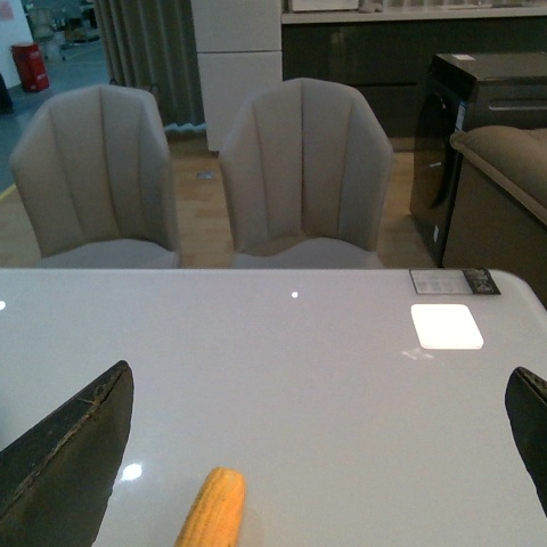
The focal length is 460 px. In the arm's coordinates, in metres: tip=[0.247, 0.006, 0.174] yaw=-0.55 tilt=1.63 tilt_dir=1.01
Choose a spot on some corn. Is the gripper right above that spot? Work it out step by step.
Corn: pixel (213, 509)
Where the gripper would land: below the picture
Gap right in the picture ≈ -0.074 m
Gap up in the picture ≈ 0.172 m
Picture right, in the arm's axes = (cos(yaw), sin(yaw)) = (cos(-0.55), sin(-0.55)) = (0.853, -0.523)
Picture up, in the arm's axes = (-sin(yaw), cos(yaw)) = (0.523, 0.853)
Move = gap right × picture right + gap up × picture up = -0.074 × (0.853, -0.523) + 0.172 × (0.523, 0.853) = (0.027, 0.185) m
New position = tip + move = (0.247, 0.006) + (0.027, 0.185) = (0.274, 0.191) m
Length of the move = √(0.027² + 0.185²) = 0.187 m
Lined up (within 0.02 m)? 0.187 ≥ 0.02, so no
